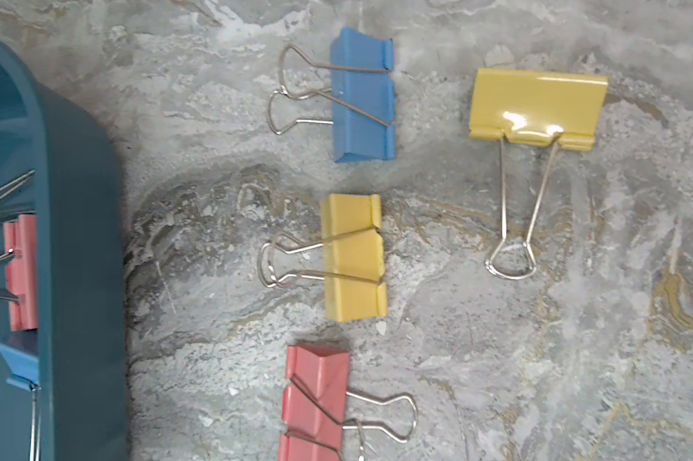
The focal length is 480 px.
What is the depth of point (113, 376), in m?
0.210
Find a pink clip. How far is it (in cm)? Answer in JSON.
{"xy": [20, 231], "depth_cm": 22.4}
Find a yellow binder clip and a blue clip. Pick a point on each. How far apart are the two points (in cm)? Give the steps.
Yellow binder clip: pixel (528, 106), depth ≈ 19.6 cm
Blue clip: pixel (362, 115), depth ≈ 20.6 cm
Gap across the image ≈ 6.8 cm
Depth gap = 20.6 − 19.6 = 1.0 cm
Total distance = √(gap across the image² + depth gap²) = √(6.8² + 1.0²) = 6.9 cm
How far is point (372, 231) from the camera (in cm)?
21.1
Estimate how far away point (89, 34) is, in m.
0.245
